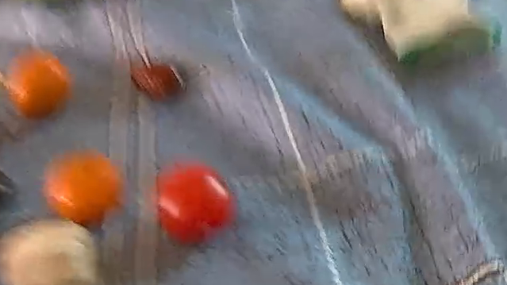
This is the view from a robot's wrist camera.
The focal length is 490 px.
Operator: Planning a pinch grasp on the tomato at column 193, row 198: how wide is it, in millimeters?
Robot: Roughly 29 millimeters.
Operator: distance from camera to the tomato at column 193, row 198, in millimeters?
Robot: I'd say 183 millimeters.
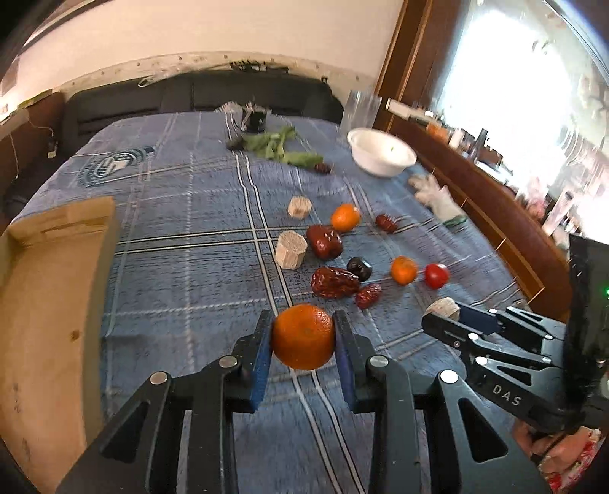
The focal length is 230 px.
Operator: Planning a pinch grasp on the dark brown fruit at column 328, row 282: how wide is it, in millimeters?
Robot: Roughly 26 millimeters.
Operator: distance from camera to the red tomato, in millimeters?
Robot: I'd say 237 millimeters.
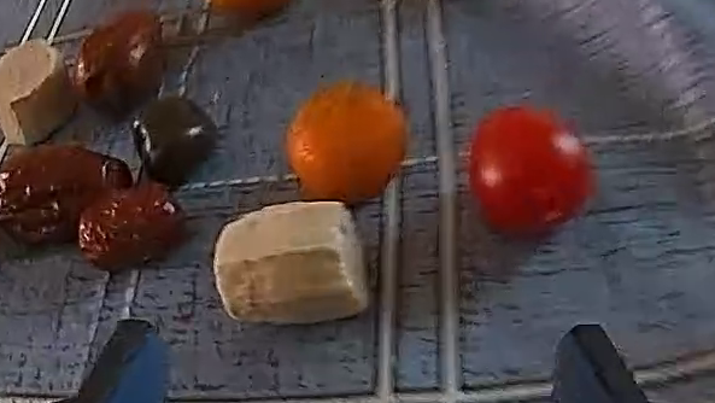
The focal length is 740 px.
Operator: Planning a pinch grasp on the red tomato: how wide is it, in millimeters?
Robot: Roughly 29 millimeters.
Operator: distance from camera to the red tomato, in millimeters?
Robot: I'd say 164 millimeters.
